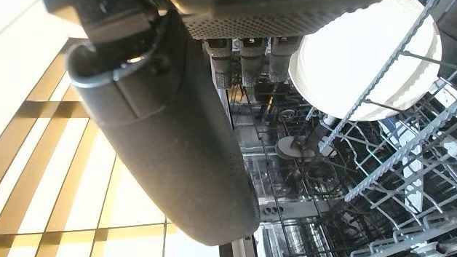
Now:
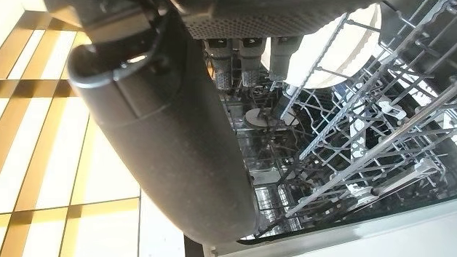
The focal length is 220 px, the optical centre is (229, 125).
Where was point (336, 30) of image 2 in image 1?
[389, 62]
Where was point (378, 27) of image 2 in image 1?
[438, 58]
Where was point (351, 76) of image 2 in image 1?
[403, 109]
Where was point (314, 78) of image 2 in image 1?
[360, 111]
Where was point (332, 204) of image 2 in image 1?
[385, 256]
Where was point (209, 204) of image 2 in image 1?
on the gripper
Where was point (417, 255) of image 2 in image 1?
out of view
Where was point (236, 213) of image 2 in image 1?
on the gripper
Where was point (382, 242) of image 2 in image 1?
out of view
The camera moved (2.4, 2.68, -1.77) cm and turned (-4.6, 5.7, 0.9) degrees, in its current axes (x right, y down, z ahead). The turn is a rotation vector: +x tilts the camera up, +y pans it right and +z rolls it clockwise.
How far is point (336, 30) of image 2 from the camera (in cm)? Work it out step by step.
In image 1: (389, 62)
Lens distortion: small
Corrected for the turn = (389, 62) rotated by (4.6, -5.7, -0.9) degrees = (360, 45)
Parallax in x = 360 − 336 = 24 px
Pixels from centre = 360 − 229 = 131 px
Depth = (focal length × move right − pixels from centre × move ahead) ÷ parallax = (220 × 2.4 − 131 × (-1.77)) ÷ 24 = (528 − (-231.87)) ÷ 24 = 759.87 ÷ 24 = 31.7 cm
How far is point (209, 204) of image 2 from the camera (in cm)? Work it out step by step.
In image 1: it moves with the camera, so can't triangulate
Depth by eye ≈ 6.5 cm
